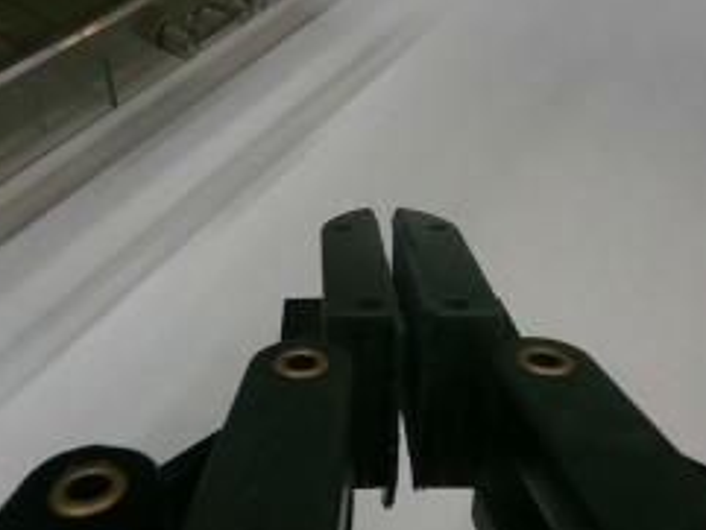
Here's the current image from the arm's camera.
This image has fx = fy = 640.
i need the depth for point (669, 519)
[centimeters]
5.3
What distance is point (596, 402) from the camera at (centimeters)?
6.9
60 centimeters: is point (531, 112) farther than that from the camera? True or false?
false
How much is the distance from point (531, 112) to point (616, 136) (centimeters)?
3.7
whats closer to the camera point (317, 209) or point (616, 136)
point (317, 209)
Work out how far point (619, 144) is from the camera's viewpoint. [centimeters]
27.4
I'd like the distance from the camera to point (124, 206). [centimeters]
22.2
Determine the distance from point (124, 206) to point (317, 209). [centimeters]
6.8
